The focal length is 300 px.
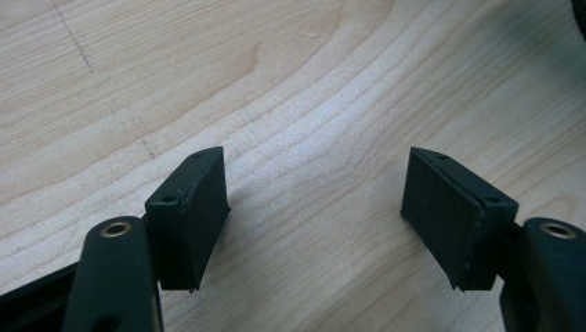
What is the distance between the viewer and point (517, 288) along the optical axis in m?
0.061

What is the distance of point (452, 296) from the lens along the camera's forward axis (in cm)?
9.5

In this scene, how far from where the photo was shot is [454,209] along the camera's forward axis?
7.2 cm

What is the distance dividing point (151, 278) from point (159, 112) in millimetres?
93

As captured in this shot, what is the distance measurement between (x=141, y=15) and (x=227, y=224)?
12.8cm

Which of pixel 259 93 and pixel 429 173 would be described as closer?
pixel 429 173

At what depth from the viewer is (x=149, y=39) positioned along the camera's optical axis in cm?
15.1

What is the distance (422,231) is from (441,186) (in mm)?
16

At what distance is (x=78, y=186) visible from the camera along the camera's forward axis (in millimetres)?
114

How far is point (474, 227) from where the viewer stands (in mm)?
66

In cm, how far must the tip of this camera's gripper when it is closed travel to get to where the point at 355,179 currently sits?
1.5

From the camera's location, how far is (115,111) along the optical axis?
0.428ft

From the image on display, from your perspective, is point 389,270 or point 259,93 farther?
point 259,93

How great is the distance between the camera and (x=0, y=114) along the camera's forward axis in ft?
0.426

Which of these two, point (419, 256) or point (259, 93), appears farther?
point (259, 93)

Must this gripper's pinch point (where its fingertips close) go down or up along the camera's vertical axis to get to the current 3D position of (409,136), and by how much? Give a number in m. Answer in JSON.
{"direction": "up", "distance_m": 0.020}

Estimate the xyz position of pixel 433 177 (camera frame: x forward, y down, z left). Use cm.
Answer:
(7.9, 0.3, -3.7)

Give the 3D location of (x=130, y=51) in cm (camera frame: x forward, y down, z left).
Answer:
(14.7, -5.6, 8.0)

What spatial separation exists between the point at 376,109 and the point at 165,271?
0.102 metres

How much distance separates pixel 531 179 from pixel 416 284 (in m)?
0.064

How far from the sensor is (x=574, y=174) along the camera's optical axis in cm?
11.5

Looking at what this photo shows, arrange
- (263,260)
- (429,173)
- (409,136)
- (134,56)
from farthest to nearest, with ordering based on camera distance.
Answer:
(134,56) → (409,136) → (263,260) → (429,173)

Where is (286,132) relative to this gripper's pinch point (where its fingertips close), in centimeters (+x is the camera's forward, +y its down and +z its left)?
(1.2, -2.2, 1.2)

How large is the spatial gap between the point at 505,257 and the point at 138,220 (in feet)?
0.267

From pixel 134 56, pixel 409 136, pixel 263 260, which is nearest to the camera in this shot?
pixel 263 260

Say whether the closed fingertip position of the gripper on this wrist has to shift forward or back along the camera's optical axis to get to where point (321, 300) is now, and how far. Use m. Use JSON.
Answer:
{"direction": "back", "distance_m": 0.018}

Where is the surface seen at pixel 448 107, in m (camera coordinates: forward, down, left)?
(0.131, -0.026, -0.068)
